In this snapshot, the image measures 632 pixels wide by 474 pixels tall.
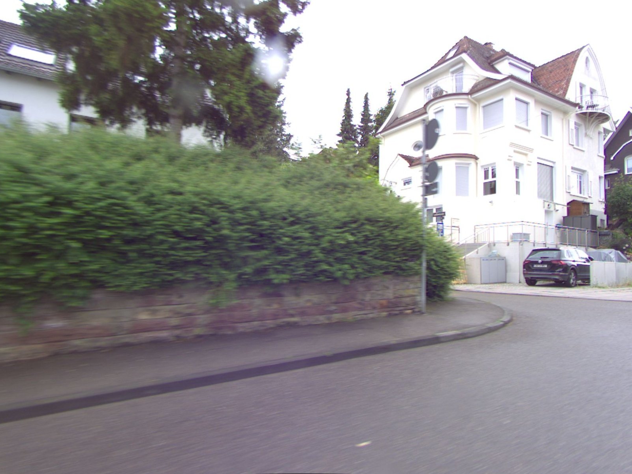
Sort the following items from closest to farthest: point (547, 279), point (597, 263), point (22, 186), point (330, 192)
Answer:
1. point (22, 186)
2. point (330, 192)
3. point (597, 263)
4. point (547, 279)

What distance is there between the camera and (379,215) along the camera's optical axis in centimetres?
720

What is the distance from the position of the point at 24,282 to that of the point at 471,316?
23.0ft

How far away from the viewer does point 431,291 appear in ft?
33.5

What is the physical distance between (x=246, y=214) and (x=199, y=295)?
1.34 m

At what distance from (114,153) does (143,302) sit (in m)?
2.12

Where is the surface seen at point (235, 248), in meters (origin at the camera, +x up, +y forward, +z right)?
(-0.16, 5.89, -1.23)

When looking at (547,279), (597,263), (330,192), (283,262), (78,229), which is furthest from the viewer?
(547,279)

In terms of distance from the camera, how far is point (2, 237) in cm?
429

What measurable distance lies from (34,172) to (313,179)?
4.26m

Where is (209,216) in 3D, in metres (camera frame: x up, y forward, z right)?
(0.28, 5.54, -1.53)

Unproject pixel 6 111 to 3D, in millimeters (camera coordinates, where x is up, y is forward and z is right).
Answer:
(1857, 5900, -4796)

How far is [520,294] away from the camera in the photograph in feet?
40.1

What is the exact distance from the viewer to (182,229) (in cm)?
541

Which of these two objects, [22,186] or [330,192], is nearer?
[22,186]

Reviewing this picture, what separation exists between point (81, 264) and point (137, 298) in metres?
0.81

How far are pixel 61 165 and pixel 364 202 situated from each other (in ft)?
15.2

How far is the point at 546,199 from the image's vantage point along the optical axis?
959 inches

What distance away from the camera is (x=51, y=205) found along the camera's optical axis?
4560 millimetres

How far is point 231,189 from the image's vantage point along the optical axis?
5.89 meters

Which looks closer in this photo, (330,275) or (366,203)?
(330,275)

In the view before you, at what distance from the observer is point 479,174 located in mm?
24016

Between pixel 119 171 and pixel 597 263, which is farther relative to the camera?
pixel 597 263
